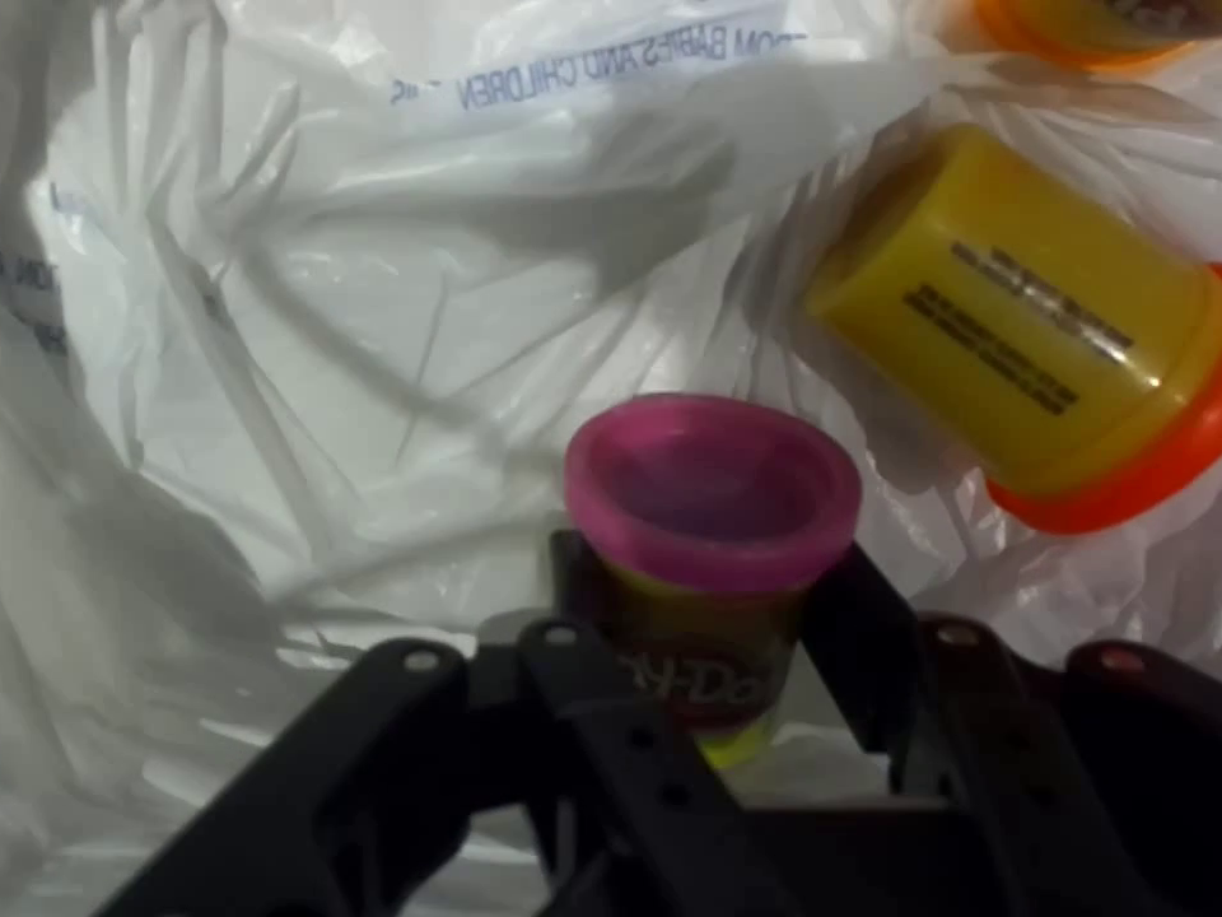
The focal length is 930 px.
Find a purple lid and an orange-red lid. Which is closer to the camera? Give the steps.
Purple lid: at (709, 485), depth ≈ 17.1 cm
Orange-red lid: at (1144, 482), depth ≈ 14.1 cm
Comparison: 14.1 < 17.1
Closer to the camera: orange-red lid
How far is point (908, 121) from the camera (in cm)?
15.0
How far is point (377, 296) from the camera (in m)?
0.17
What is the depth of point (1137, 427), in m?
0.14
